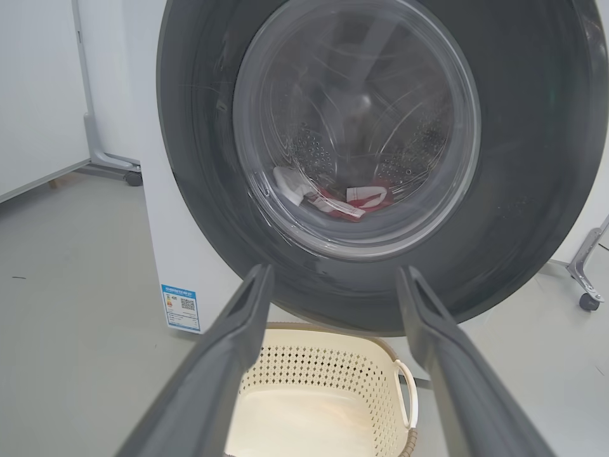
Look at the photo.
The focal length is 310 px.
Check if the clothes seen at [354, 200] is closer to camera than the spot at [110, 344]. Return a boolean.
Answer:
True
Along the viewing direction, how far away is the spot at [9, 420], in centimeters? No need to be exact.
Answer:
48 centimeters.
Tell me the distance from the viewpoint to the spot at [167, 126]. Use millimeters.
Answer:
403 millimeters.
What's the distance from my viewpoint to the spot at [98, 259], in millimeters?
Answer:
820 millimeters.
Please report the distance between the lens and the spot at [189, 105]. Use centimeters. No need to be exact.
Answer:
39 centimeters.
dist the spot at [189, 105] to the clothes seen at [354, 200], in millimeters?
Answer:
265 millimeters.
